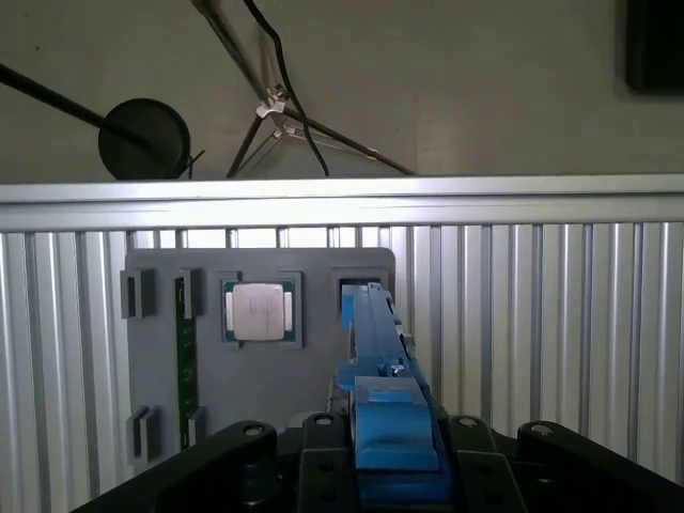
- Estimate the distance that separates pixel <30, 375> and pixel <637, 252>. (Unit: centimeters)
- Roughly 49.4 centimeters.
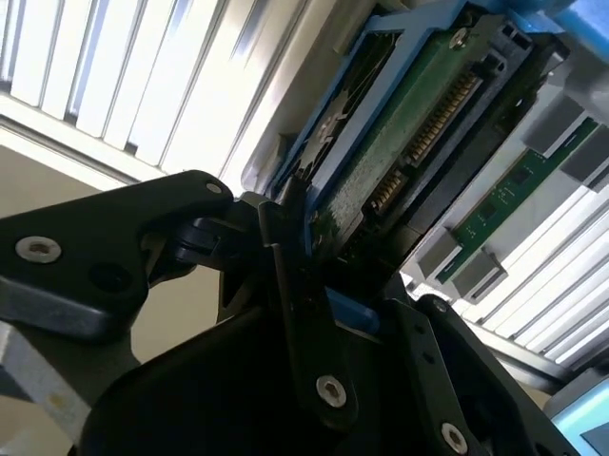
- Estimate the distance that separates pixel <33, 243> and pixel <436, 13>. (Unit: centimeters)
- Roughly 12.5 centimeters.
